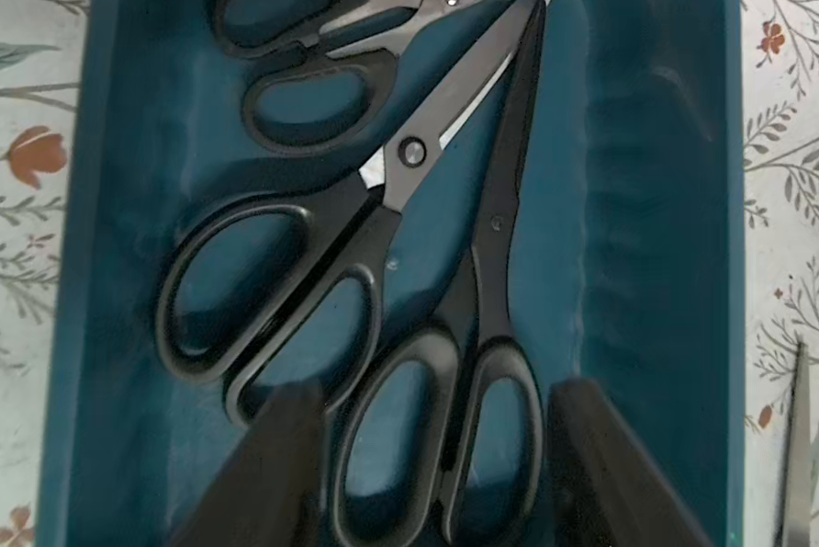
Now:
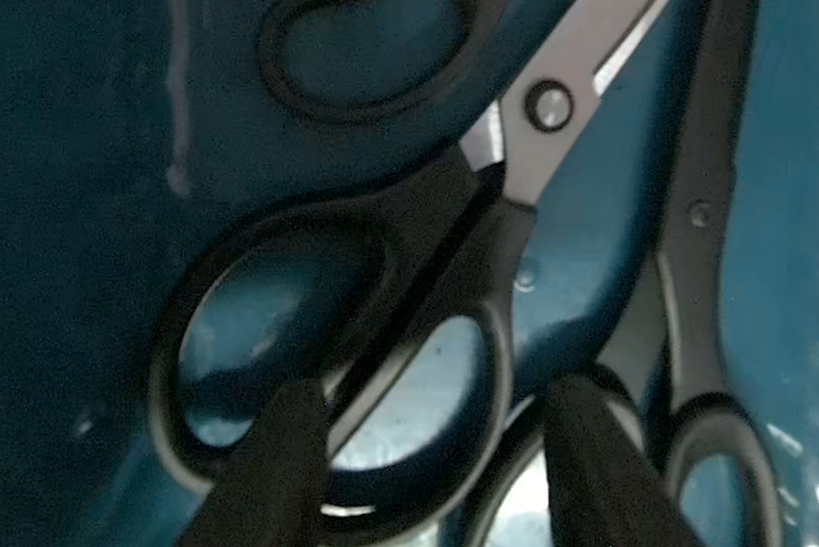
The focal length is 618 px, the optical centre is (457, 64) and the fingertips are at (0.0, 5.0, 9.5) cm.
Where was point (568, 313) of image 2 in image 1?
[419, 282]
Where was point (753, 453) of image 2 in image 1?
[526, 377]
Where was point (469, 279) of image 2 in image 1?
[358, 255]
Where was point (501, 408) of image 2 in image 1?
[372, 343]
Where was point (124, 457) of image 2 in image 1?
[134, 353]
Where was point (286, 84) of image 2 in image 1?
[257, 126]
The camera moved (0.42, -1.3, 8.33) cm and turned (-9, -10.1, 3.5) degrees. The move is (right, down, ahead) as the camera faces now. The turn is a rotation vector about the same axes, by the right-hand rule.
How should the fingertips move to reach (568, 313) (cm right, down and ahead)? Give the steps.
Same point in image 1: (419, 282)
Lens distortion: small
Without the rotation = (419, 282) rotated by (9, 10.1, -3.5) degrees = (538, 177)
Disparity in y = 177 - 313 = -136 px
Pixels from centre = 177 - 64 = 113 px
Depth = (focal length × move down - pixels from centre × move ahead) / disparity = (618 × (-1.3) - 113 × 8.33) / (-136) = (-803.4 - 941.29) / (-136) = -1744.69 / (-136) = 12.8 cm
Right of the camera ≈ 2.3 cm
Down from the camera ≈ 4.9 cm
Offset = (right, down, depth) - fingertips = (2.3, 4.9, 12.8) - (0.0, 5.0, 9.5) = (2.3, -0.1, 3.3) cm
Would closing now pinch that exact spot? no
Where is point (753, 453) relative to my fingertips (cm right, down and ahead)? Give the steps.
Same point in image 1: (526, 377)
Lens distortion: small
Without the rotation = (526, 377) rotated by (9, 10.1, -3.5) degrees = (648, 264)
Disparity in y = 264 - 453 = -189 px
Pixels from centre = 264 - 64 = 200 px
Depth = (focal length × move down - pixels from centre × move ahead) / disparity = (618 × (-1.3) - 200 × 8.33) / (-189) = (-803.4 - 1666) / (-189) = -2469.4 / (-189) = 13.1 cm
Right of the camera ≈ 6.3 cm
Down from the camera ≈ 7.8 cm
Offset = (right, down, depth) - fingertips = (6.3, 7.8, 13.1) - (0.0, 5.0, 9.5) = (6.3, 2.8, 3.6) cm
Would closing now pinch that exact spot? no
